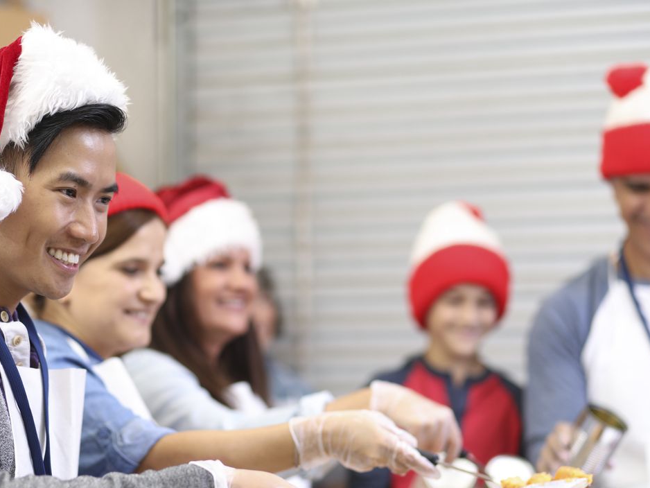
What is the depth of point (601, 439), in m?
2.16
